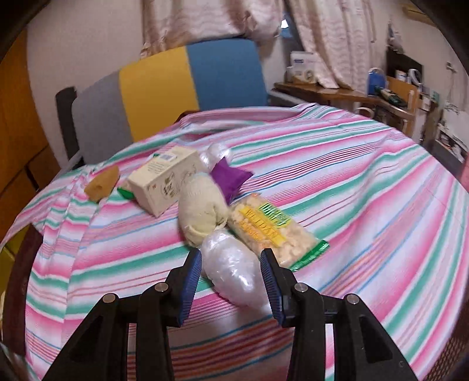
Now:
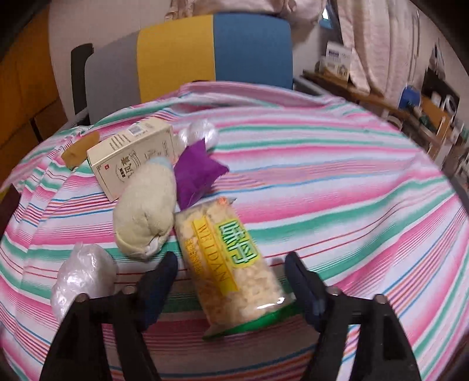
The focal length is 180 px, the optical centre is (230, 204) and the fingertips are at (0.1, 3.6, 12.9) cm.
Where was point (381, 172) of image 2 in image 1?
[359, 155]
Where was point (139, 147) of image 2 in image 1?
[176, 169]
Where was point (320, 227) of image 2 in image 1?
[322, 200]
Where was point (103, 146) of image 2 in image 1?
[144, 172]
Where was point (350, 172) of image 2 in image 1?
[335, 160]
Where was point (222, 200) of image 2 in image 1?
[254, 194]
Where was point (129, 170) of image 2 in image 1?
[170, 188]
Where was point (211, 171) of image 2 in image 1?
[241, 177]
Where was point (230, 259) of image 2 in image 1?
[274, 224]
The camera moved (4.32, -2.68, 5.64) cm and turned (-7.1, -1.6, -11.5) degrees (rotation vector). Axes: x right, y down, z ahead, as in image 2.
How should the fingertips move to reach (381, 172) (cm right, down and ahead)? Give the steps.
Same point in image 1: (359, 155)
Lens distortion: too large to triangulate
Estimated depth ≈ 19.6 cm
Right of the camera ≈ 22.8 cm
Down from the camera ≈ -4.8 cm
Offset = (right, down, depth) - fingertips = (22.8, -4.8, 19.6) - (0.1, 3.6, 12.9) = (22.7, -8.4, 6.7) cm
Between the fingers? no
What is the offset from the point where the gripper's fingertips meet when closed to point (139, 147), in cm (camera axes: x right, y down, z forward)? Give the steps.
Same point in image 1: (176, 169)
Lens distortion: too large to triangulate
Estimated depth ≈ 16.1 cm
Right of the camera ≈ -9.2 cm
Down from the camera ≈ -5.8 cm
Offset = (right, down, depth) - fingertips = (-9.2, -5.8, 16.1) - (0.1, 3.6, 12.9) = (-9.3, -9.4, 3.2) cm
Between the fingers? no
